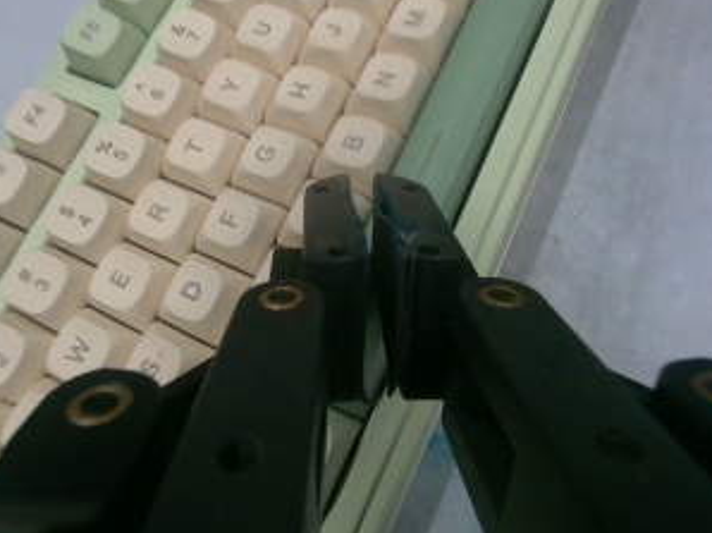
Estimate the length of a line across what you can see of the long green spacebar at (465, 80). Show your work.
Real size ≈ 1.8 cm
Endpoints: (439, 69), (507, 100)
Size in the image = √((507 - 439)² + (100 - 69)²) = 75 px
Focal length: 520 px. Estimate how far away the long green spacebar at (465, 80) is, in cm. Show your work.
Distance = focal length × real size / size in the image = 520 × 1.8 / 75 = 12.5 cm
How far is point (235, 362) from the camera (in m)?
0.065
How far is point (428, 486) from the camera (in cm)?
12.2
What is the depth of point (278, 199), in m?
0.126
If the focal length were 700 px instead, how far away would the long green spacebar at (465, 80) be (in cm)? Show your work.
Distance = focal length × real size / size in the image = 700 × 1.8 / 75 = 16.8 cm
